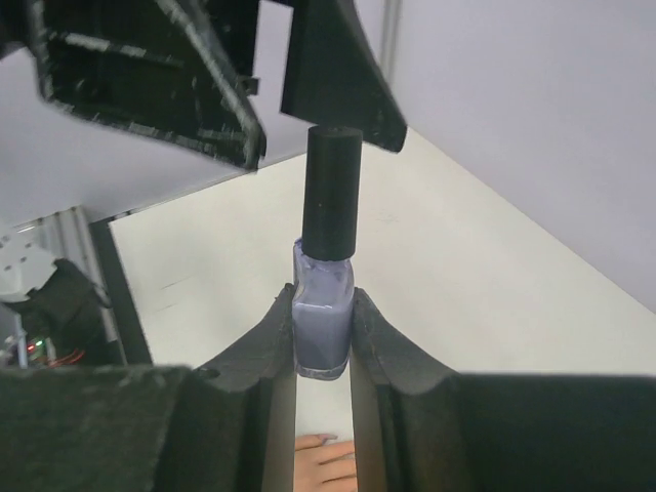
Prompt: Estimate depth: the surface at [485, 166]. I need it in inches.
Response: It's 32.4 in away.

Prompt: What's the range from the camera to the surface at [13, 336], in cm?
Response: It's 59.4 cm away.

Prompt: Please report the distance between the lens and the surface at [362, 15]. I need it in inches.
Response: Approximately 32.8 in.

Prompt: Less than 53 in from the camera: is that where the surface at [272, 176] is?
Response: Yep.

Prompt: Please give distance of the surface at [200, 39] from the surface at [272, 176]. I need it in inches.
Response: approx 29.7 in

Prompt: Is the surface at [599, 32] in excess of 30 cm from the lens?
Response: Yep.

